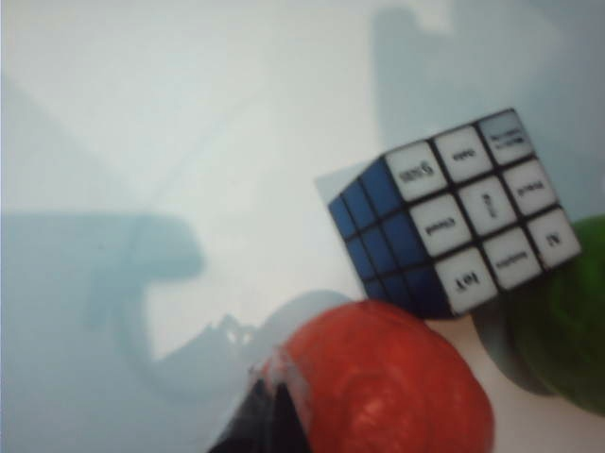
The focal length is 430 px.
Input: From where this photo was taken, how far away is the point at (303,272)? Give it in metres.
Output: 0.178 metres
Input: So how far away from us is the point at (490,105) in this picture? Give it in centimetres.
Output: 22.2 centimetres
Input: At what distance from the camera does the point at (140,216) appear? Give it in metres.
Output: 0.165 metres
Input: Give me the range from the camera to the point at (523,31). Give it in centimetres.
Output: 24.0 centimetres
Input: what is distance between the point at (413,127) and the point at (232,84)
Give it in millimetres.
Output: 87 millimetres
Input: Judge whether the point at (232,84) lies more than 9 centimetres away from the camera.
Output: yes
